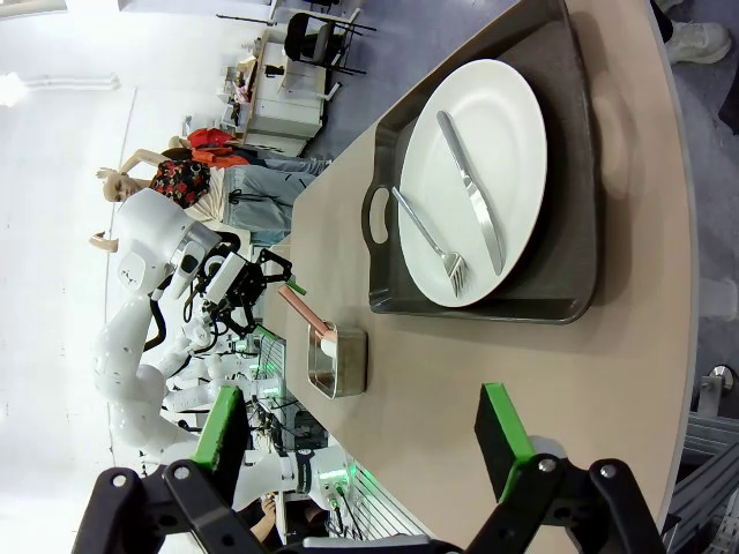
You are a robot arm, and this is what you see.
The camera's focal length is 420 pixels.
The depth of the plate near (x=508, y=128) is 0.36m.
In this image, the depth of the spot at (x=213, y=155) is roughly 3.55m.
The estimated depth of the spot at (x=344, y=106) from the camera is 3.57m.
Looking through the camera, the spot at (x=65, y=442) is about 3.71m away.
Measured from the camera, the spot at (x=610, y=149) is 0.27m away.
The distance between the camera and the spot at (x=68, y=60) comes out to 3.31m.
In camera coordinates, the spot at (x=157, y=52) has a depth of 3.76m.
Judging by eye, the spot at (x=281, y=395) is 2.15m from the camera.
